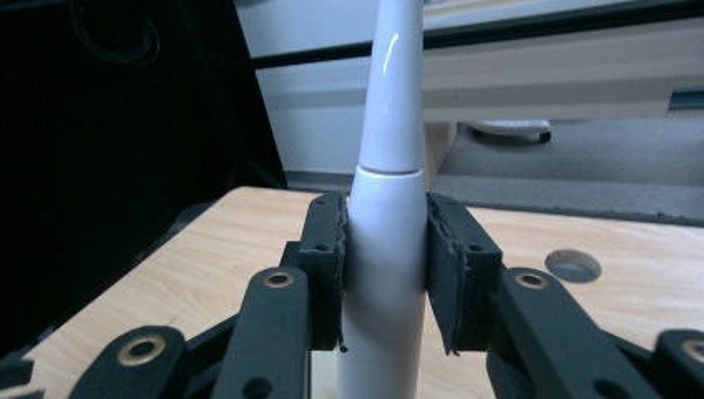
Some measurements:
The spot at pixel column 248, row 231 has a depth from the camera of 0.543 metres.
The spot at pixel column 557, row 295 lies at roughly 0.065 metres from the camera.
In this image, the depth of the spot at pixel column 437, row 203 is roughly 0.098 metres.
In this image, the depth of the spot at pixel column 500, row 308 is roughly 0.069 metres.
